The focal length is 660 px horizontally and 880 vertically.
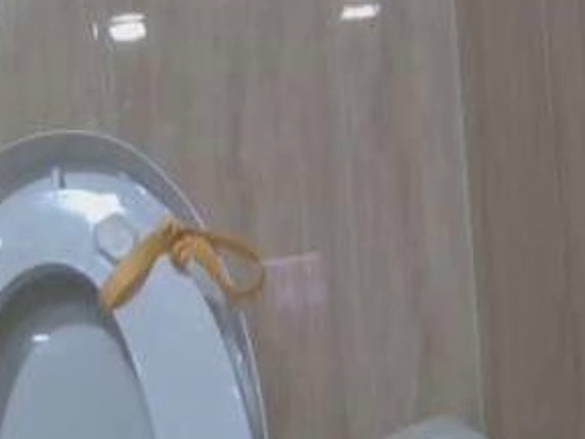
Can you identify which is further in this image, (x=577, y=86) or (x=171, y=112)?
(x=171, y=112)

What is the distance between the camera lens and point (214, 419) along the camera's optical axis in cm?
51.9

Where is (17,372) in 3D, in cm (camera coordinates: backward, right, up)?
(-57.4, -25.0, -10.3)

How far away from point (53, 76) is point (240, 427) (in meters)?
0.536

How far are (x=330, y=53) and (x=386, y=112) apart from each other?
3.84 inches

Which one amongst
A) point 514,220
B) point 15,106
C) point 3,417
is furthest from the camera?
point 15,106

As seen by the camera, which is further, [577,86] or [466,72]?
[466,72]

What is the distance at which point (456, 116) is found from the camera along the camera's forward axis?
915mm

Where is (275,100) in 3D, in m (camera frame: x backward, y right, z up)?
(-0.903, -0.026, 0.119)

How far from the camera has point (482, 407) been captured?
0.865 metres

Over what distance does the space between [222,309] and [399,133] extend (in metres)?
0.432

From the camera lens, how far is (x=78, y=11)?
2.951 ft

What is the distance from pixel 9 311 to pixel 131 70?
0.390m

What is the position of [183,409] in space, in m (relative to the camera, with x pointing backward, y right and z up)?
(-0.522, -0.089, -0.115)

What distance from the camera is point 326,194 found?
893mm

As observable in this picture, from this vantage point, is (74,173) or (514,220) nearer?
(74,173)

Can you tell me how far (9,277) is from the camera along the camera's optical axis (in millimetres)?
559

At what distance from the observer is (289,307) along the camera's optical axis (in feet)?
2.859

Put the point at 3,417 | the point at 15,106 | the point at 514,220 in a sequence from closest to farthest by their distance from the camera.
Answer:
the point at 3,417 < the point at 514,220 < the point at 15,106

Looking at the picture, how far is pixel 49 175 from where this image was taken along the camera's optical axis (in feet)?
2.000

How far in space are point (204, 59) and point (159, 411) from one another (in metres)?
0.471

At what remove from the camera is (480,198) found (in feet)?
2.805

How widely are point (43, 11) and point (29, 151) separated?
0.344 m
